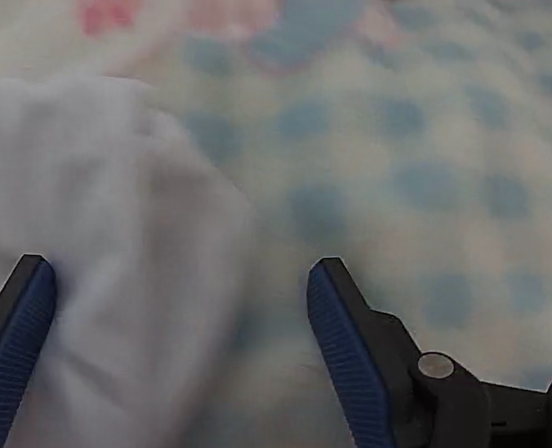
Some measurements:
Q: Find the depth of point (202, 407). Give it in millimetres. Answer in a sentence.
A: Measured from the camera, point (202, 407) is 114 mm away.
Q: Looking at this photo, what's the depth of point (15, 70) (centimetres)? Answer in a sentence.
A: Measured from the camera, point (15, 70) is 14.5 cm away.
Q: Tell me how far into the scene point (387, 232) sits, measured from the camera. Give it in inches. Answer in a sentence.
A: Relative to the camera, point (387, 232) sits at a depth of 5.0 in.
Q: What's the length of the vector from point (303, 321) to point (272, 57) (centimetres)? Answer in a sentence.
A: As the crow flies, point (303, 321) to point (272, 57) is 8.4 cm.
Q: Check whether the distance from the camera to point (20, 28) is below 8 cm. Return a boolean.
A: False
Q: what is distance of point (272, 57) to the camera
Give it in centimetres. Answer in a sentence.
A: Looking through the camera, point (272, 57) is about 15.4 cm away.
